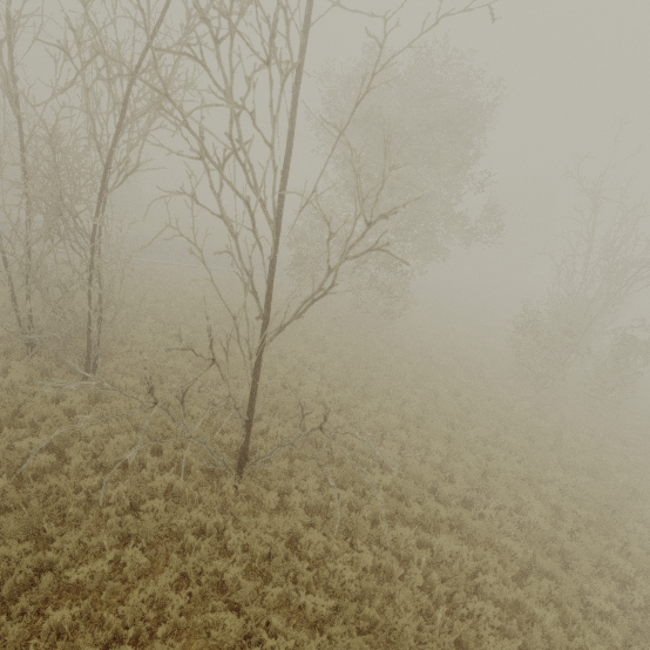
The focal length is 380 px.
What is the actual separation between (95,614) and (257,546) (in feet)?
8.65

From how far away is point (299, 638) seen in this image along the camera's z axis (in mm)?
5996

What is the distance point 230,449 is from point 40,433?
4.28 metres

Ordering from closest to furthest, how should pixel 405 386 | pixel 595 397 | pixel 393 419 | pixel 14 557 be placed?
pixel 14 557, pixel 393 419, pixel 405 386, pixel 595 397

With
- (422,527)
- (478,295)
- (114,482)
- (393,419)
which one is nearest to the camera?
(114,482)

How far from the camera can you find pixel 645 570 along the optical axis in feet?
29.8

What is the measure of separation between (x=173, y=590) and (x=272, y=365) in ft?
27.9

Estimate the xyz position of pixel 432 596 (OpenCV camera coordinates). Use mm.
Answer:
(2165, 5477, 7556)

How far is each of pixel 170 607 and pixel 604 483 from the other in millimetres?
13435

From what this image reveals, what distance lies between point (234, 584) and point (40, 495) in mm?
4121

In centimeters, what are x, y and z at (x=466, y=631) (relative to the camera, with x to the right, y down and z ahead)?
(257, 559, 683)

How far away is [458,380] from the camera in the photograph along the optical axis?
17073 millimetres

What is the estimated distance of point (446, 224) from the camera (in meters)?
19.0

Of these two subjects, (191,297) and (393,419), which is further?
(191,297)

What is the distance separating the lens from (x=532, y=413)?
16.1m

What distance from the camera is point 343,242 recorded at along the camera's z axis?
16.8 m

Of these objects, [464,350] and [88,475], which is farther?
[464,350]

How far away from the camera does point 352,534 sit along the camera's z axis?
8.11 meters

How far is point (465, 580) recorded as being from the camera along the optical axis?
764 cm

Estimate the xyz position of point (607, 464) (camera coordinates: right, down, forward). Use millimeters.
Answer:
(10094, 4974, 13493)

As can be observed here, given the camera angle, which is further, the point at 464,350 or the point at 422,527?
the point at 464,350

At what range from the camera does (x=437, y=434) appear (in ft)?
39.9
